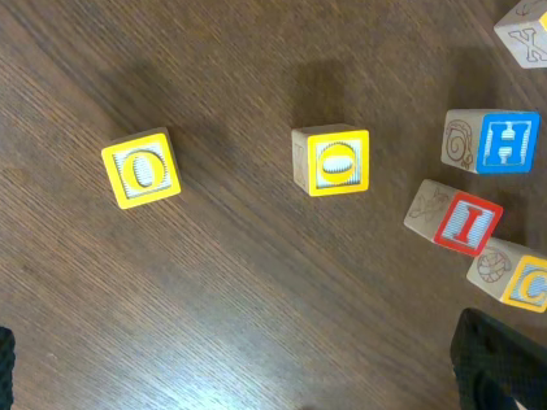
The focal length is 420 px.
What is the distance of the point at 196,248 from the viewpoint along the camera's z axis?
0.785 ft

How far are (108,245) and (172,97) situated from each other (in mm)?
90

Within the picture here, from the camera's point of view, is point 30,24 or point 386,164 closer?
point 30,24

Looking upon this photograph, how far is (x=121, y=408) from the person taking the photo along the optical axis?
0.843 ft

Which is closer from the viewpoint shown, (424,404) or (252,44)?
(252,44)

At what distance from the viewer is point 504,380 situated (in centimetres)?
7.8

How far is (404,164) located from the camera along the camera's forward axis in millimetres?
252

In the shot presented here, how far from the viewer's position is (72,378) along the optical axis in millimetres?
245

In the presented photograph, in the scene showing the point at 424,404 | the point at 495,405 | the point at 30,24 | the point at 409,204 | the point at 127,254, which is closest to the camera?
the point at 495,405

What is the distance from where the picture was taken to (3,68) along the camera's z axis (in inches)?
7.61

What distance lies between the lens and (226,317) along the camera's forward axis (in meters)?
0.255

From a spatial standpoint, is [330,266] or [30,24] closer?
[30,24]

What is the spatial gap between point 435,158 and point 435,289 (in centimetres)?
8.4

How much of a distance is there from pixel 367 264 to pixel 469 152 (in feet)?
0.277

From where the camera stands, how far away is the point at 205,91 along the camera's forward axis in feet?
0.715

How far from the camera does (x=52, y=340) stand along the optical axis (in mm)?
236

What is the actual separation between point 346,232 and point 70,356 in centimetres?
18.0

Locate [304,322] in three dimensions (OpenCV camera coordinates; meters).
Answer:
(0.018, 0.072, 0.267)

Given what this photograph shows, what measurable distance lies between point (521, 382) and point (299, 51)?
18.7 centimetres

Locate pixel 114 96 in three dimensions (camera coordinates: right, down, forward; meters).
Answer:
(-0.082, -0.056, 0.208)

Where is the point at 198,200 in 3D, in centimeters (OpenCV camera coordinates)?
(-4.2, -0.3, 23.2)

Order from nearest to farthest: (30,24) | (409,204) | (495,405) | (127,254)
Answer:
(495,405), (30,24), (127,254), (409,204)

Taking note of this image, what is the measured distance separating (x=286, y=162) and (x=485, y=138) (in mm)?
99
